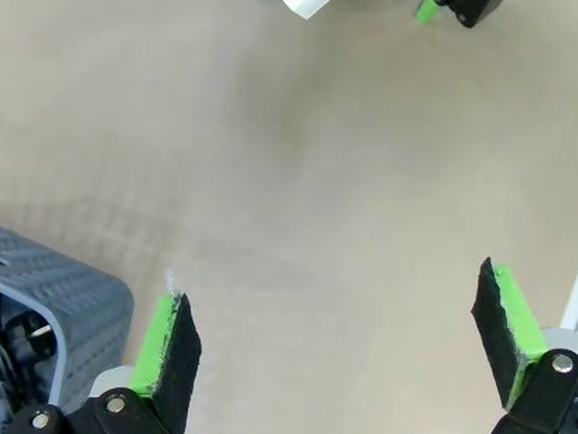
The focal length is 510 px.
Query: Depth reading at the spot at pixel (563, 118)?
A. 17.1 centimeters
B. 33.0 centimeters
Result: B
Query: Need depth of the spot at pixel (481, 355) from the camera.
A. 34.2 centimeters
B. 66.1 centimeters
Result: A
Query: i need the depth for the spot at pixel (414, 361)
A. 34.4 centimeters
B. 4.0 centimeters
C. 8.1 centimeters
D. 16.7 centimeters
Result: A
